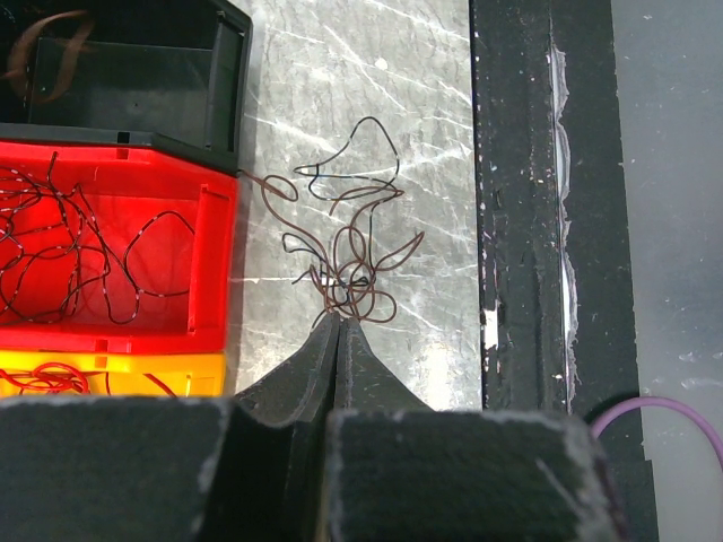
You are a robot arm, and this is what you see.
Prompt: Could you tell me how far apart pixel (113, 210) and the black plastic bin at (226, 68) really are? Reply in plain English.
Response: I get 135mm.

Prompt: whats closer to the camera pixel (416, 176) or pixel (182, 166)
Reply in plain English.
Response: Pixel (182, 166) is closer.

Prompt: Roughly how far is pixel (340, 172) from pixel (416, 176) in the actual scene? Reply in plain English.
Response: That's roughly 59mm.

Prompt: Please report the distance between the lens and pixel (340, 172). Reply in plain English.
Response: Pixel (340, 172) sits about 343mm away.

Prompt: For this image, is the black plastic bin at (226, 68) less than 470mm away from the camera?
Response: Yes.

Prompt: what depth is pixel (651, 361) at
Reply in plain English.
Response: Maybe 337mm.

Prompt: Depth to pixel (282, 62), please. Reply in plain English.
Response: Close to 349mm.

